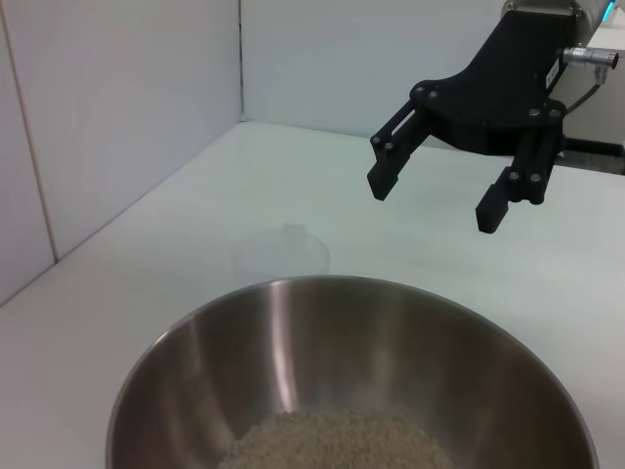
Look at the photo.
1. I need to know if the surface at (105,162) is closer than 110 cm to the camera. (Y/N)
Y
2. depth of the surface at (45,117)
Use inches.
18.9
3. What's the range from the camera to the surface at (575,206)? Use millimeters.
645
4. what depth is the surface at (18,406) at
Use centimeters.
39.3
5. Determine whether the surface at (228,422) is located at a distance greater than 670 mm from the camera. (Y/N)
N
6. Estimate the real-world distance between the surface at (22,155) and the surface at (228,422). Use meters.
0.270
